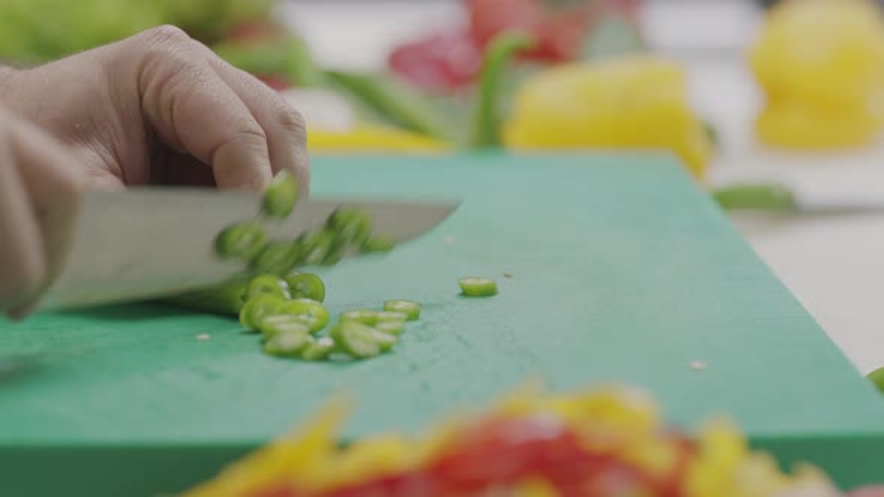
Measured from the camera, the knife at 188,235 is 33.0 in away.
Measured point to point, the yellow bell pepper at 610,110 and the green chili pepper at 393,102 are 6.1 in apart.
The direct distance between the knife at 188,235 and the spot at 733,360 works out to 8.7 in.
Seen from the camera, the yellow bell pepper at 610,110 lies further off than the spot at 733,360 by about 18.4 in.
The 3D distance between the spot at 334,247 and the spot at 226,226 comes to 2.8 in.
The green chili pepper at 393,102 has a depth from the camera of 54.6 in.
